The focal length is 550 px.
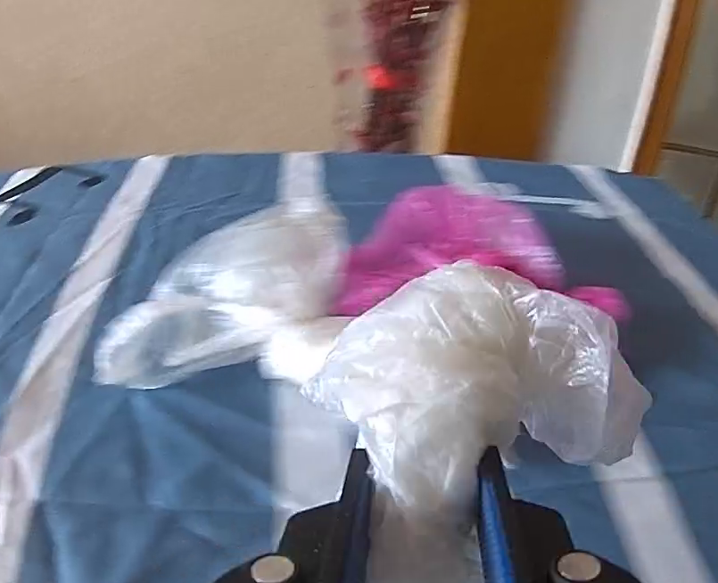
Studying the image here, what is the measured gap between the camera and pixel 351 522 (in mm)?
88

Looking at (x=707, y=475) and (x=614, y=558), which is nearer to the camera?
(x=614, y=558)

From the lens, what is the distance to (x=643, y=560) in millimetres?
167

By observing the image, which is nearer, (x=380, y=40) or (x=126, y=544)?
(x=126, y=544)

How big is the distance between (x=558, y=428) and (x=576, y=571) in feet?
0.198

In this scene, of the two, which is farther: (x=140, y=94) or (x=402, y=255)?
(x=140, y=94)

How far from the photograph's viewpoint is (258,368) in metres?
0.246

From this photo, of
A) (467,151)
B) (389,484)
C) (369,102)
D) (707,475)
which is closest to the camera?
(389,484)

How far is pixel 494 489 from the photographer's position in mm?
95

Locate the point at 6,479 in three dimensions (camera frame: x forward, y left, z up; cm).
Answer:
(18.4, 14.9, -7.3)

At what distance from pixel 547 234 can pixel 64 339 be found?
1.021 ft

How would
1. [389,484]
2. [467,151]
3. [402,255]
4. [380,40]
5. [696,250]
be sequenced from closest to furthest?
[389,484]
[402,255]
[696,250]
[380,40]
[467,151]

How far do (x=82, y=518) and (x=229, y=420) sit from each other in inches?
2.94

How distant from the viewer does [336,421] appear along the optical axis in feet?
0.730

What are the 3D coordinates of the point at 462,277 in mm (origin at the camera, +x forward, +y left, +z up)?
(129, -25, 3)

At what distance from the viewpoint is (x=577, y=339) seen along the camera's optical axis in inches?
4.70

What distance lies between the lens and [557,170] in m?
0.471

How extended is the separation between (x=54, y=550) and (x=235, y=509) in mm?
73

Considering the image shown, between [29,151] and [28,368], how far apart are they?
2.427 ft

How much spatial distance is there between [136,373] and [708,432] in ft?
0.888

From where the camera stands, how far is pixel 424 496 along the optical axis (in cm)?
10.1

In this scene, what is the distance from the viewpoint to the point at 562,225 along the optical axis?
0.379 m

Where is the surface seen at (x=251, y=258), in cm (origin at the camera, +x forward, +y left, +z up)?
(26.5, 5.3, 1.7)
